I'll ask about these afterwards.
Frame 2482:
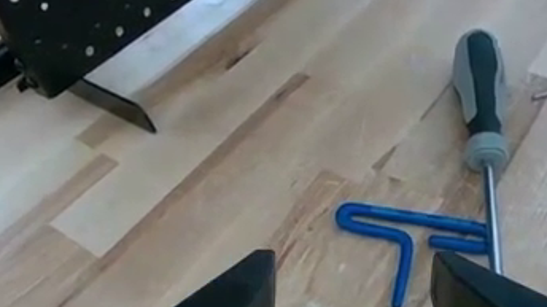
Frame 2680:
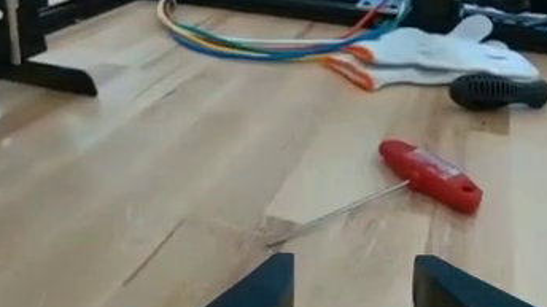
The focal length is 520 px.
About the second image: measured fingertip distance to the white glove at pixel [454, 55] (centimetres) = 41
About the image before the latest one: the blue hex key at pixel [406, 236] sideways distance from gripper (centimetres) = 4 right
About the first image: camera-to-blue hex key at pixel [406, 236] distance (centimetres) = 27
